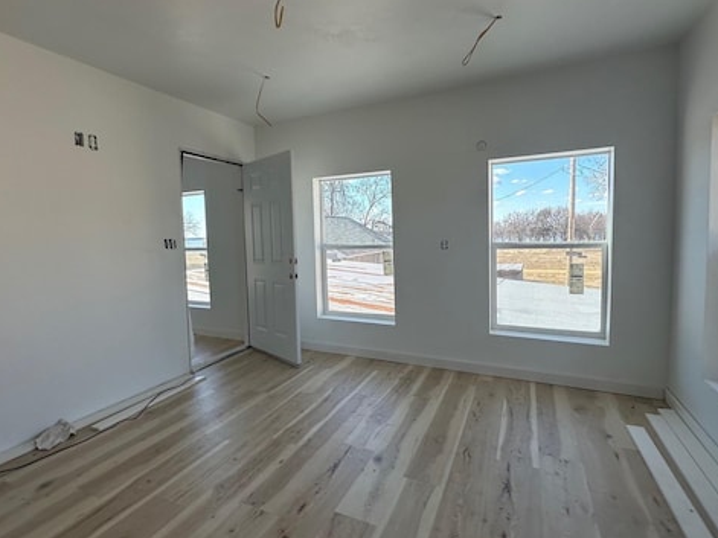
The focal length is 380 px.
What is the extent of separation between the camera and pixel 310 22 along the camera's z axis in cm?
223

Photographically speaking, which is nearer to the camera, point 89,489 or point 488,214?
point 89,489

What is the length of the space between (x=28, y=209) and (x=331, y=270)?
9.19ft

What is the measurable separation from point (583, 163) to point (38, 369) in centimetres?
433

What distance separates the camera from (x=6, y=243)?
83.5 inches

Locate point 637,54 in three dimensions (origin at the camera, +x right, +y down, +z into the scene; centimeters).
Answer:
(203, -159, 294)

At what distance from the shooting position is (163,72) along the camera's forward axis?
2749 mm

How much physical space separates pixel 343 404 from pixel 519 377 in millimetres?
1628

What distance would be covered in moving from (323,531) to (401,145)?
318 cm

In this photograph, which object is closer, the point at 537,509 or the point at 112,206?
the point at 537,509

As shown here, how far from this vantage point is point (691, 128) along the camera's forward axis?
2667 millimetres

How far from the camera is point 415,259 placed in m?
3.76

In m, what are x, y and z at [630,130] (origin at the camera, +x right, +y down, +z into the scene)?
(2.02, -1.06, 3.02)

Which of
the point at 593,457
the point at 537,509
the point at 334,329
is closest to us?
the point at 537,509

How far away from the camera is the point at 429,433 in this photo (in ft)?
8.38

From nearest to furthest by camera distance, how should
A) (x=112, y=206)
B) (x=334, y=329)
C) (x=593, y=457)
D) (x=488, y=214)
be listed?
1. (x=593, y=457)
2. (x=112, y=206)
3. (x=488, y=214)
4. (x=334, y=329)

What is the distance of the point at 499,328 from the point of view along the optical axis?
3.62 m

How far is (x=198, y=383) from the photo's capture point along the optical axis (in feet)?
10.9

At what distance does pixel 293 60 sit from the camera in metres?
2.70

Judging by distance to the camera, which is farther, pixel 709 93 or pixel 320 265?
pixel 320 265

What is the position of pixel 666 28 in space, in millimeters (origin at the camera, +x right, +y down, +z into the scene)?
(1986, -1579, 2620)

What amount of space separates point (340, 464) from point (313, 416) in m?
0.60

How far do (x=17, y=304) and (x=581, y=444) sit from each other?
3.62 metres
